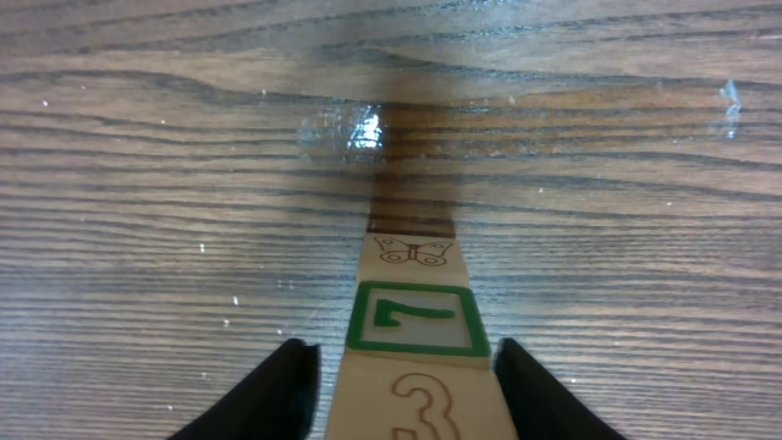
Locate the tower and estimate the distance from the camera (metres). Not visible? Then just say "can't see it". 416,320, 0.088 m
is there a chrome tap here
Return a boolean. False
